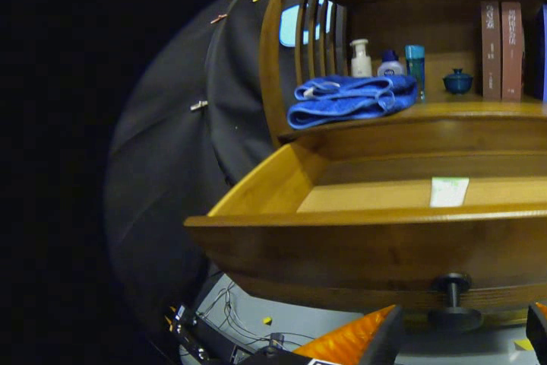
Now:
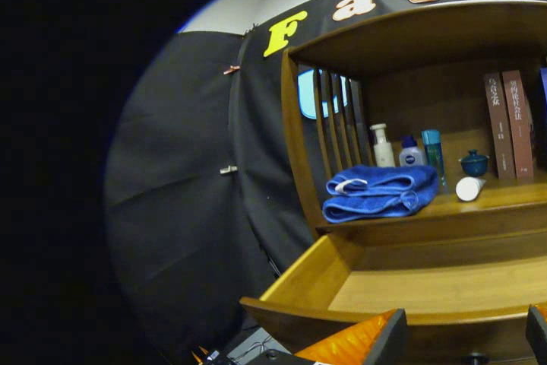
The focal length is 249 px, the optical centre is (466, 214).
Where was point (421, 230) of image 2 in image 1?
[393, 141]
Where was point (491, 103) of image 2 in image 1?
[484, 26]
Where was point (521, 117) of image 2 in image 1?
[515, 42]
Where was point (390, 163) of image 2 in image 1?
[367, 74]
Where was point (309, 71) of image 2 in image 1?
[296, 4]
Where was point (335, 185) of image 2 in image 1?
[304, 91]
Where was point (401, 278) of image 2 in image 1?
[366, 191]
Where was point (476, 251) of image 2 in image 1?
[451, 167]
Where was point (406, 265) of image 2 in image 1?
[372, 178]
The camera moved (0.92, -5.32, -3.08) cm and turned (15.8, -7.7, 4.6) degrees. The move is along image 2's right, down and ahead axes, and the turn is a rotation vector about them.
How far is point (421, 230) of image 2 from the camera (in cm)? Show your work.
Same point in image 1: (393, 141)
Lens distortion: too large to triangulate
Depth by eye ≈ 48.2 cm
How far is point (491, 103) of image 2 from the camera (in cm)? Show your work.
Same point in image 1: (484, 26)
Lens distortion: too large to triangulate
Depth by eye ≈ 47.2 cm
